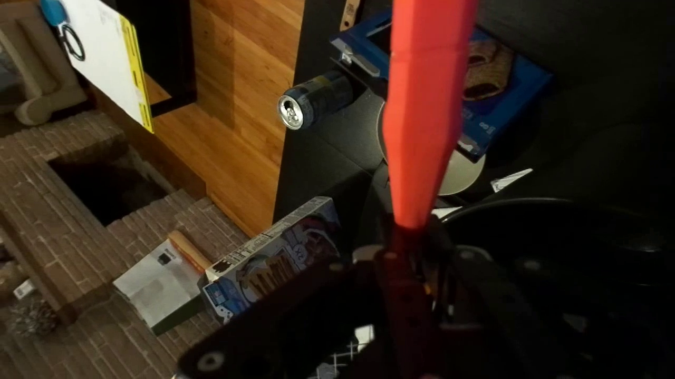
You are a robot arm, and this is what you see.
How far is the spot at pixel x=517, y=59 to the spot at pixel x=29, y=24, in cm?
486.5 centimetres.
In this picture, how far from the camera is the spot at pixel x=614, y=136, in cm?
38.0 centimetres.
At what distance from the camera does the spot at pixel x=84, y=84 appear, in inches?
177.8 inches.
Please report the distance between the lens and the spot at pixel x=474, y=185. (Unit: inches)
23.2 inches.
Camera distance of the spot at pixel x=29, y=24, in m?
3.775 metres.
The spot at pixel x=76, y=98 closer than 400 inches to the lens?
Yes.
